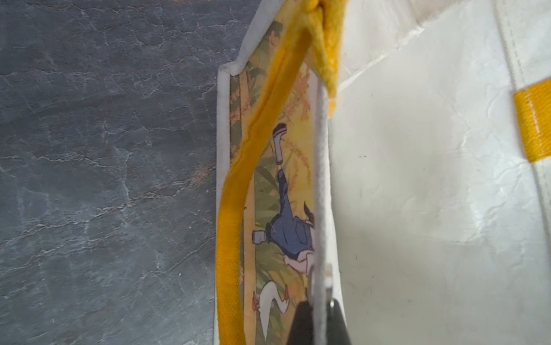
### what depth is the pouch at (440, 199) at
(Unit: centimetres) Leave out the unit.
19.0

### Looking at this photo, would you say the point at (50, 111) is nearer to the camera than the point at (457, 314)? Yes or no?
no

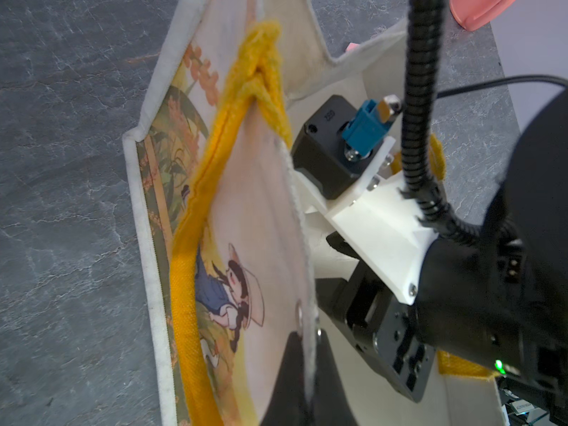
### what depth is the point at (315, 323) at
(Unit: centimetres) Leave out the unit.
7.8

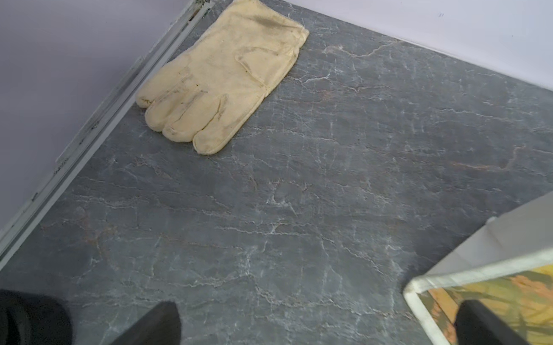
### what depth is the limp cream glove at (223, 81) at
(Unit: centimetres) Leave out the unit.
38.4

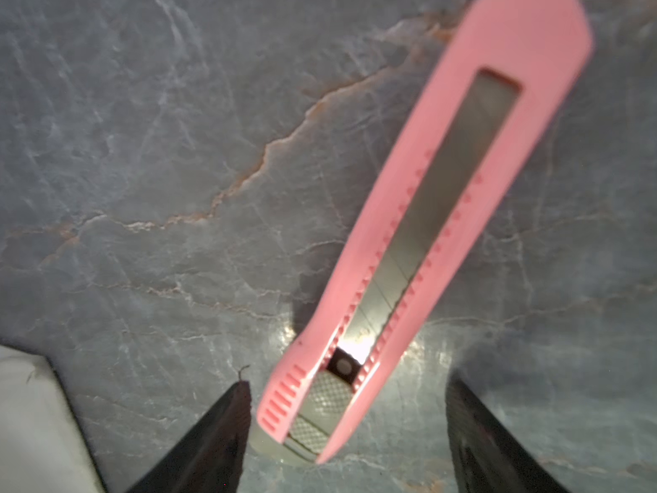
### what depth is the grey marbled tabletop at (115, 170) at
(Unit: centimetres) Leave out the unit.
10.3

